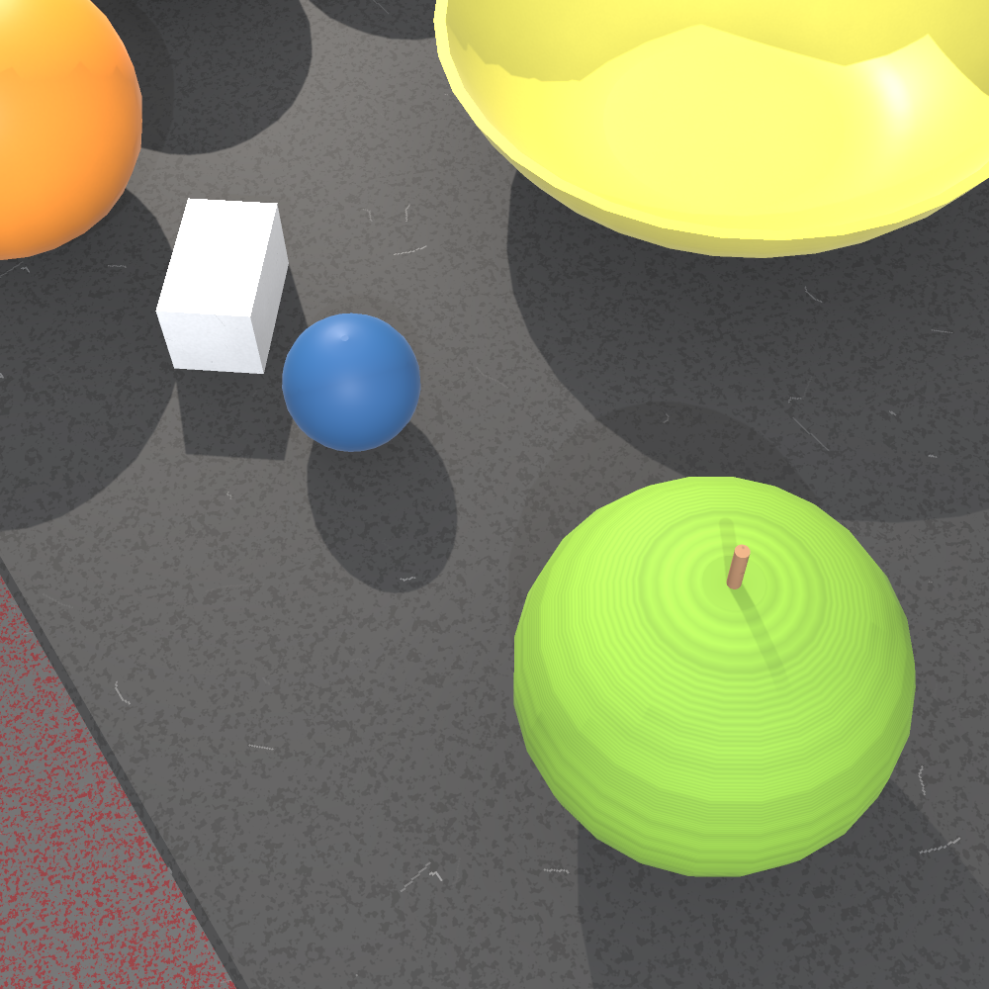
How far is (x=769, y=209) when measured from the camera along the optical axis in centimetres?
36.6

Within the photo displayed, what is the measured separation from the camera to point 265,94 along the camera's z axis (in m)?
0.398

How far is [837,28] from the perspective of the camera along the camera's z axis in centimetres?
39.8

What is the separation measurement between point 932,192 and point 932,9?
7.3 cm

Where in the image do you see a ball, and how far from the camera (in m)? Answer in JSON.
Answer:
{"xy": [351, 382], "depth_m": 0.305}

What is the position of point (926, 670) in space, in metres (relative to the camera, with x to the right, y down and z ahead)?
(0.092, 0.037, 0.297)

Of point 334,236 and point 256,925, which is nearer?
point 256,925

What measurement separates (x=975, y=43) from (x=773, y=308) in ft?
0.309

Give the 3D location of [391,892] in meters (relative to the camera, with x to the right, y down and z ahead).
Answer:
(-0.020, 0.077, 0.272)

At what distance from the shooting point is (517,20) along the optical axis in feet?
1.262

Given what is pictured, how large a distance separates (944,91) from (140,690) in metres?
0.257

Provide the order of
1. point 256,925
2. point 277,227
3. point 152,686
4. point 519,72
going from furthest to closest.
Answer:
1. point 519,72
2. point 277,227
3. point 152,686
4. point 256,925

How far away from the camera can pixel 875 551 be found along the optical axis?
31.3 centimetres

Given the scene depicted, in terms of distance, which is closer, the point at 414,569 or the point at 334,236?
the point at 414,569

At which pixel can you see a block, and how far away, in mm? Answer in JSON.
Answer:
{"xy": [224, 286], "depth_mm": 330}

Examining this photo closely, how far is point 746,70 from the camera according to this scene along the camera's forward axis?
396mm

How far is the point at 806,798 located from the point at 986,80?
0.721 feet

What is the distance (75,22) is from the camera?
326 millimetres

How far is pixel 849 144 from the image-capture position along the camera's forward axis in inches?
14.91
